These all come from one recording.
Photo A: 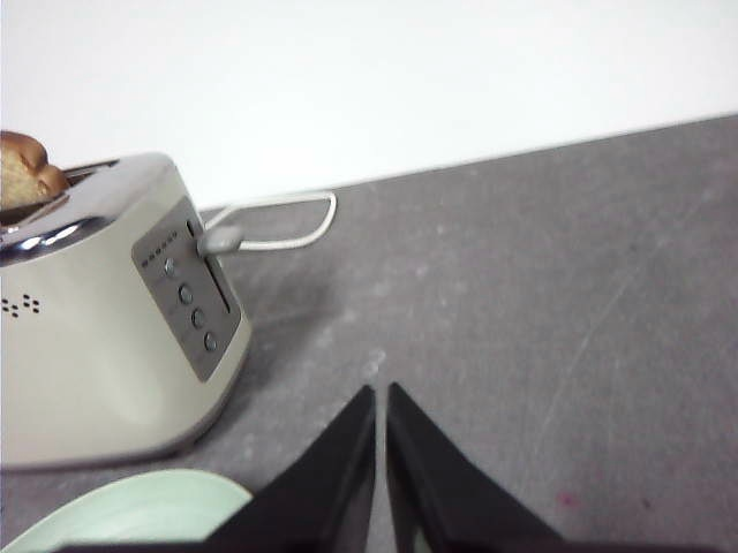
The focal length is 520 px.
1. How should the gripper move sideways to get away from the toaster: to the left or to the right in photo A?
right
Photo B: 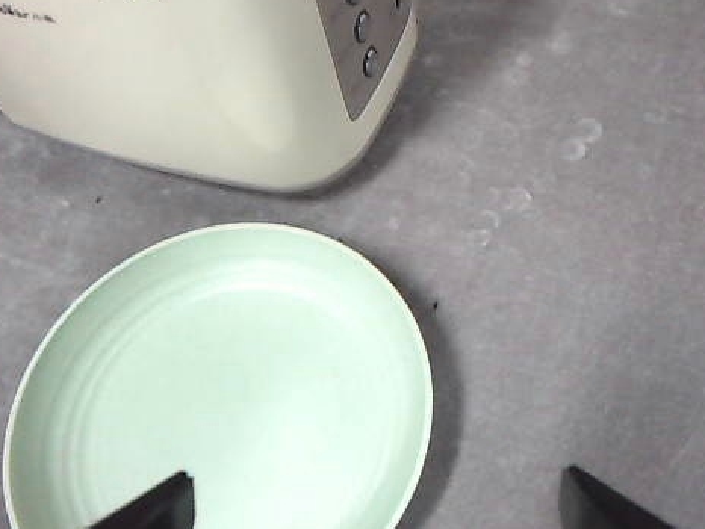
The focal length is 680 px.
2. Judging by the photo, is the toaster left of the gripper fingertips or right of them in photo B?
left
